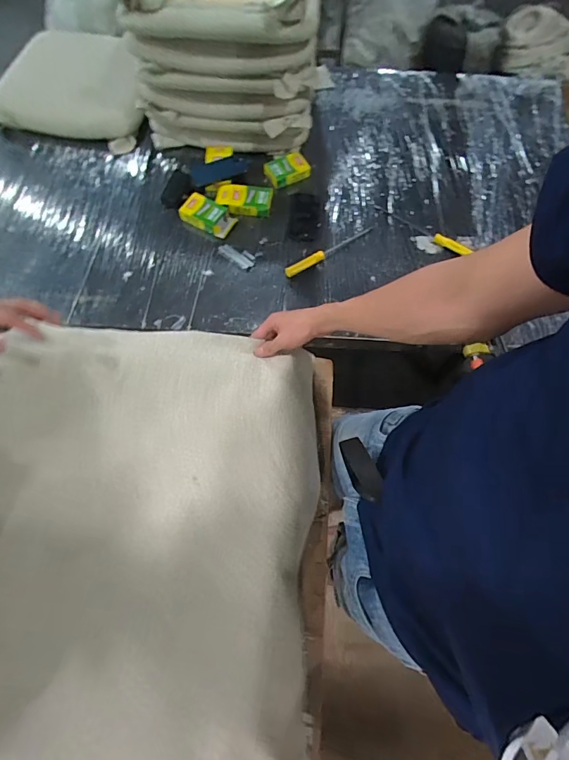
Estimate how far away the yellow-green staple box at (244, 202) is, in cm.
110.5
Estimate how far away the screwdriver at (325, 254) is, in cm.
107.5
